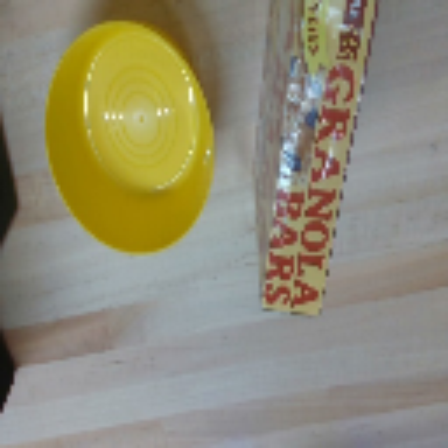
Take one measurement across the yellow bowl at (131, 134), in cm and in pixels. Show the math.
Physical size: about 11.7 cm
Edges: (47, 136), (211, 136)
Apparent size = 211 - 47 = 164 px
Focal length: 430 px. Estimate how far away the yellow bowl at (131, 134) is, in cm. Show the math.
Depth = focal length * physical size / apparent size = 430 * 11.7 / 164 = 30.7 cm
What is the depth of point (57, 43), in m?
0.31
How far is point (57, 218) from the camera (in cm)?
36.4
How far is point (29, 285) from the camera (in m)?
0.39
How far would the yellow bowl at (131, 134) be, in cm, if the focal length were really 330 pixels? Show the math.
Depth = focal length * physical size / apparent size = 330 * 11.7 / 164 = 23.5 cm
